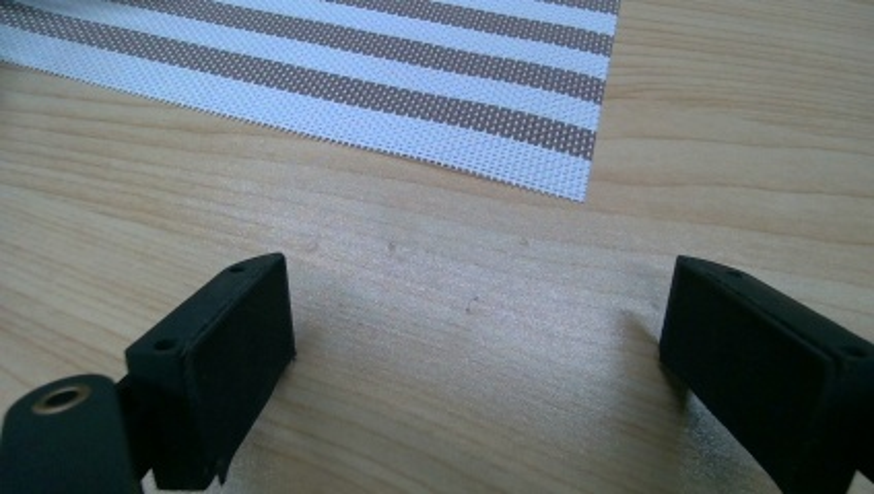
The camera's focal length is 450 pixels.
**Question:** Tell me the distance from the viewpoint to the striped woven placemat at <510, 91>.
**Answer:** approximately 139 millimetres

